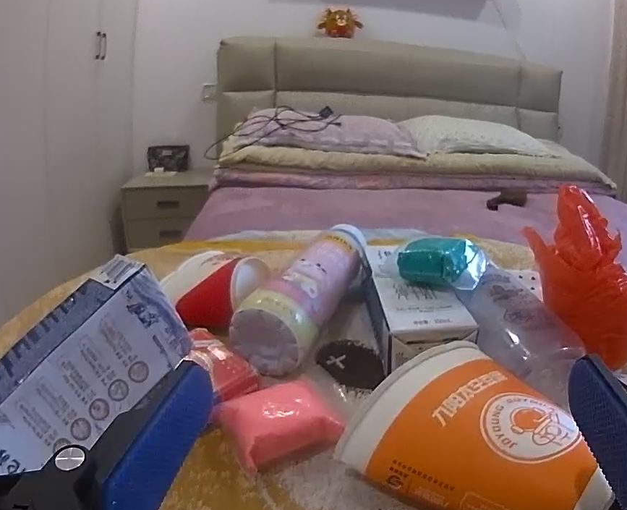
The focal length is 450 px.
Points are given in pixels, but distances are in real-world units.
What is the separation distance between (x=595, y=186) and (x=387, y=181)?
1001 mm

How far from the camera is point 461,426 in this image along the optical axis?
0.17 metres

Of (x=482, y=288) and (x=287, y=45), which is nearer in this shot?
(x=482, y=288)

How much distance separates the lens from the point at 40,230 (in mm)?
1381

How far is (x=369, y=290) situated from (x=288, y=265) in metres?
0.07

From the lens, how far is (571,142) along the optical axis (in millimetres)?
2416

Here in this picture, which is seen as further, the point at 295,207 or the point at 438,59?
the point at 438,59

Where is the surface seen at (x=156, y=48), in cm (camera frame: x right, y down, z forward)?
(-90.2, -110.2, 215.2)

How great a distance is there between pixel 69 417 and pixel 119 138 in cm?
222.9

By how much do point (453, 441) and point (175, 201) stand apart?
6.822ft

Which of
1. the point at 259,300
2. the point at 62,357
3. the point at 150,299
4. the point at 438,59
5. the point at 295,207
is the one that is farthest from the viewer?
the point at 438,59

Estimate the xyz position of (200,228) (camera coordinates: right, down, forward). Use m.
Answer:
(-0.306, -0.069, 1.174)

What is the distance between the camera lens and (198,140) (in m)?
2.35

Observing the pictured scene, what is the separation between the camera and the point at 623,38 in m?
2.01

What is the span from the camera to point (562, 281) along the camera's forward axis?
23.4cm

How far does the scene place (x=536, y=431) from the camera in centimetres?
15.5

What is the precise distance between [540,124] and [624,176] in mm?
642

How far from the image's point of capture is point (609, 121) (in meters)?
2.29

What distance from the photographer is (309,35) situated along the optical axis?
2.17 metres

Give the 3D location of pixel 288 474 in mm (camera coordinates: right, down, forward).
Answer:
(-16, 107, 200)

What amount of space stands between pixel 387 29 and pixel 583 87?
1.33 m

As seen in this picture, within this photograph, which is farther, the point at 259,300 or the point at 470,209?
the point at 470,209

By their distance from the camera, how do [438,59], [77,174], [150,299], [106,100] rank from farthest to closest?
[438,59], [106,100], [77,174], [150,299]
